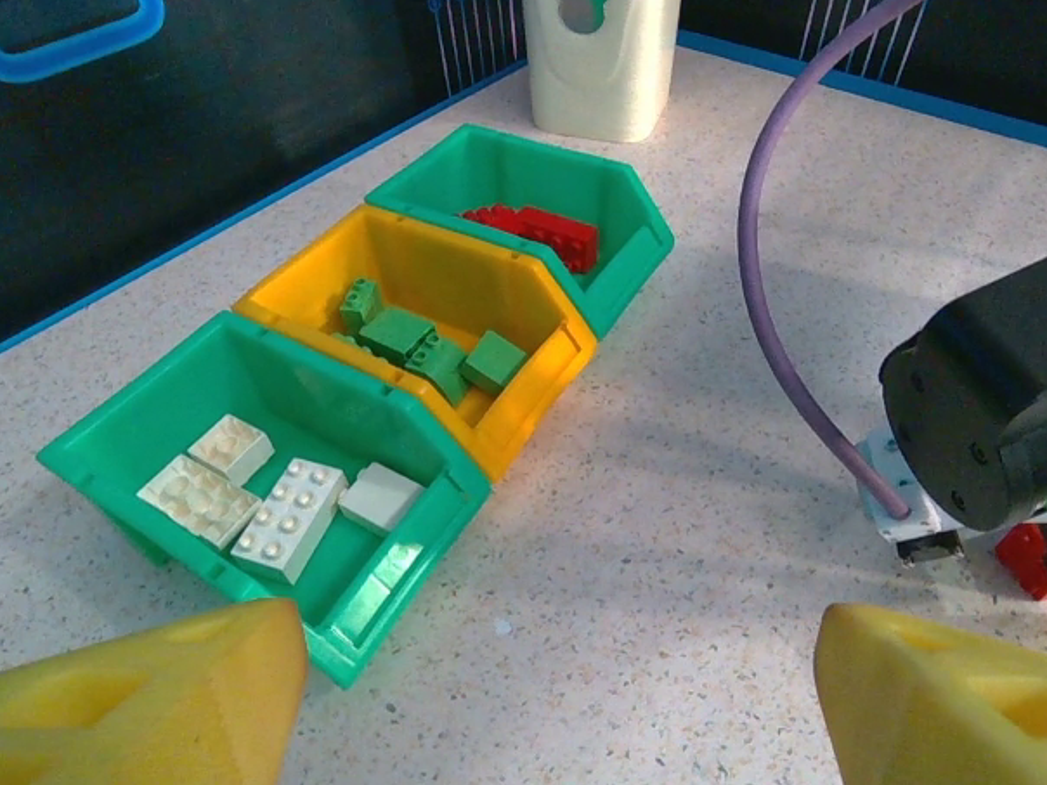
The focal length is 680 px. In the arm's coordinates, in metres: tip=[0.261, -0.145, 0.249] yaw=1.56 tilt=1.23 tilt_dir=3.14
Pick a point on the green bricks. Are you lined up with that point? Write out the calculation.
Green bricks: at (409, 342)
Spot straight below the gripper: below the picture
Offset right in the picture ≈ -0.099 m
Offset up in the picture ≈ 0.272 m
Picture right, in the arm's axes = (cos(yaw), sin(yaw)) = (cos(1.56), sin(1.56)) = (0.011, 1.000)
Picture up, in the arm's axes = (-sin(yaw), cos(yaw)) = (-1.000, 0.011)
Move = offset right × picture right + offset up × picture up = -0.099 × (0.011, 1.000) + 0.272 × (-1.000, 0.011) = (-0.273, -0.096) m
Goal = tip + move = (0.261, -0.145) + (-0.273, -0.096) = (-0.012, -0.241) m
Length of the move = √((-0.273)² + (-0.096)²) = 0.289 m
Lined up (within 0.02 m)? 0.289 ≥ 0.02, so no
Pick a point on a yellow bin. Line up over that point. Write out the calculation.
Yellow bin: at (461, 259)
Spot straight below the gripper: below the picture
Offset right in the picture ≈ -0.065 m
Offset up in the picture ≈ 0.308 m
Picture right, in the arm's axes = (cos(yaw), sin(yaw)) = (cos(1.56), sin(1.56)) = (0.011, 1.000)
Picture up, in the arm's axes = (-sin(yaw), cos(yaw)) = (-1.000, 0.011)
Move = offset right × picture right + offset up × picture up = -0.065 × (0.011, 1.000) + 0.308 × (-1.000, 0.011) = (-0.309, -0.062) m
Goal = tip + move = (0.261, -0.145) + (-0.309, -0.062) = (-0.048, -0.207) m
Length of the move = √((-0.309)² + (-0.062)²) = 0.315 m
Lined up already (within 0.02 m)? 0.315 ≥ 0.02, so no
